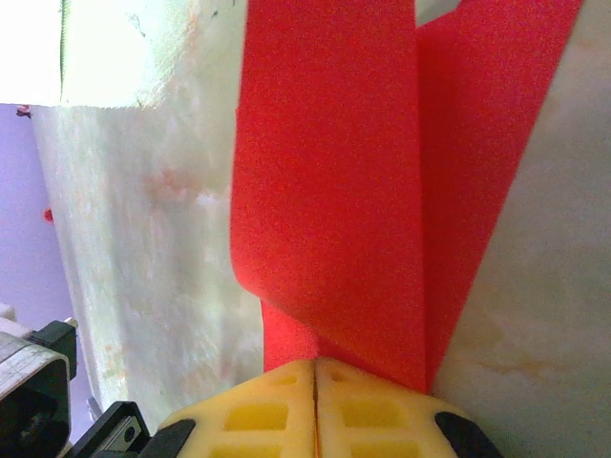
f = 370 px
What is the true 3D distance from the spot at column 85, row 223 to the spot at column 228, row 400?
A: 33.1 cm
B: 15.8 cm
C: 69.4 cm
Answer: A
How far away from the viewer does the spot at column 2, row 121 sit?
A: 57.9 cm
B: 27.5 cm
Answer: A
How far from the camera would you say the spot at column 385, row 347 is?
A: 7.5 cm
B: 3.8 cm
Answer: A
Tell me if the spot at column 334, row 388 is farther away than the spot at column 85, row 223.
A: No
B: Yes
Answer: A
What's the depth of the spot at column 228, row 400 in this frame?
A: 7.0 cm
B: 1.8 cm
C: 3.5 cm
Answer: A
Depth to the spot at column 208, row 402, please.
A: 4.6 cm
B: 10.5 cm
C: 7.0 cm
D: 3.1 cm
Answer: C
Depth reading at the spot at column 578, row 342?
A: 5.2 cm
B: 2.5 cm
C: 1.2 cm
Answer: A
Tell me how far it is between the spot at column 334, row 388 and the spot at column 385, row 347.
A: 2.3 cm
B: 1.3 cm
Answer: B
